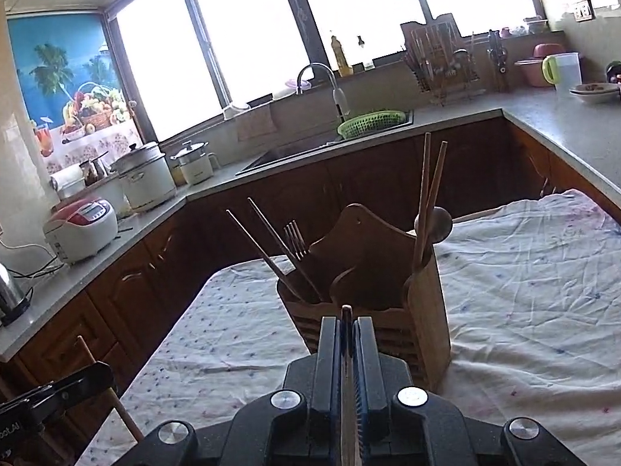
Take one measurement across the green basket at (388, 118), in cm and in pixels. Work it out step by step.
Real size ≈ 31.5 cm
Edges: (338, 132), (405, 112)
Size in pixels = √((405 − 338)² + (132 − 112)²) = 70 px
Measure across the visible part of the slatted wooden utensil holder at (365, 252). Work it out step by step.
Real size ≈ 17.9 cm
Edges: (304, 260), (450, 345)
Size in pixels = √((450 − 304)² + (345 − 260)²) = 169 px
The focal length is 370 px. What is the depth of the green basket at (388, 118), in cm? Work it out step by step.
Depth = focal length × real size ÷ size in pixels = 370 × 31.5 ÷ 70 = 166.5 cm
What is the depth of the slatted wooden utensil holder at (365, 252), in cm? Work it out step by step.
Depth = focal length × real size ÷ size in pixels = 370 × 17.9 ÷ 169 = 39.2 cm
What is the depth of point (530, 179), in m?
1.120
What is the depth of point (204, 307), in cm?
67.1
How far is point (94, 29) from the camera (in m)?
1.935
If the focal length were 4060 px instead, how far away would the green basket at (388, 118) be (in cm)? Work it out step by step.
Depth = focal length × real size ÷ size in pixels = 4060 × 31.5 ÷ 70 = 1827.0 cm
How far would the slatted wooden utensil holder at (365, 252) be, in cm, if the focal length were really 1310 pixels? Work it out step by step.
Depth = focal length × real size ÷ size in pixels = 1310 × 17.9 ÷ 169 = 138.8 cm
